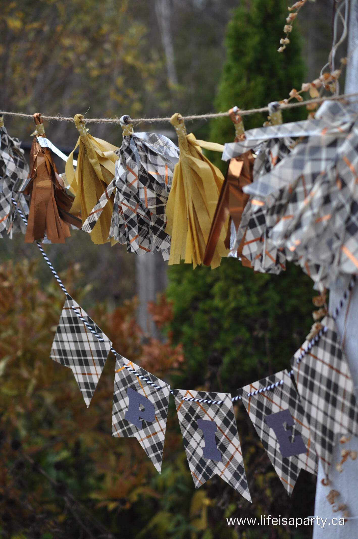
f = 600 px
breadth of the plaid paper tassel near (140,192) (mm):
108
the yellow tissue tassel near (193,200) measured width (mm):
85
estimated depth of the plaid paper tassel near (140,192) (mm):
1060
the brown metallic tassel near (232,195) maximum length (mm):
250
